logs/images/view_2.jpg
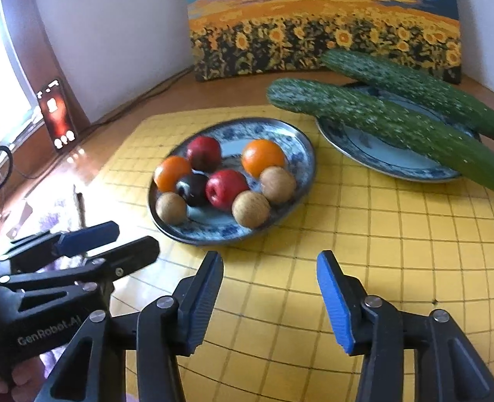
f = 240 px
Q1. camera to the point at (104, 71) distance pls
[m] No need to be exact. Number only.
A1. 0.41

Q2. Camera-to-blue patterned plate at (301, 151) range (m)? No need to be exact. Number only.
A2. 0.20

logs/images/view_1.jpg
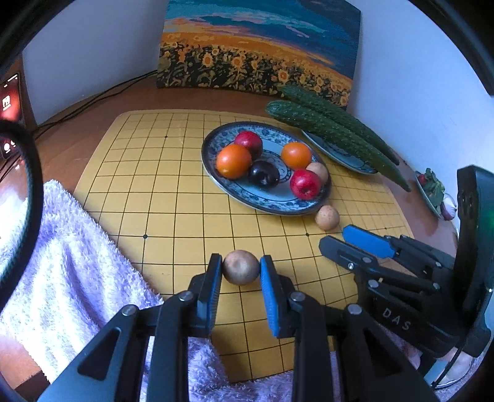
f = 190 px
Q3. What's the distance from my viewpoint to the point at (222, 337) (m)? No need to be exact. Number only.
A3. 0.11

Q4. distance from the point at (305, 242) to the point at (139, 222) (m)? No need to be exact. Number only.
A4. 0.15

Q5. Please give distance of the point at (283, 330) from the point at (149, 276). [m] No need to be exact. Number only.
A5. 0.10

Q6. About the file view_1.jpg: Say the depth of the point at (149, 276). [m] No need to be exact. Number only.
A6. 0.12

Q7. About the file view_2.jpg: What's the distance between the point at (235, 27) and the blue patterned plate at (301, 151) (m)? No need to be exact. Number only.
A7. 0.30

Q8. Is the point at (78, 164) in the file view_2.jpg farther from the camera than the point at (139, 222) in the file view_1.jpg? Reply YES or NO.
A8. YES

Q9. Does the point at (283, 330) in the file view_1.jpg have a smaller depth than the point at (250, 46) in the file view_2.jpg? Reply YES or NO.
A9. YES

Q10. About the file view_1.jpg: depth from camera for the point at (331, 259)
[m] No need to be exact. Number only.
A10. 0.14

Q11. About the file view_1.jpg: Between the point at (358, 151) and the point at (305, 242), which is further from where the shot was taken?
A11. point at (358, 151)

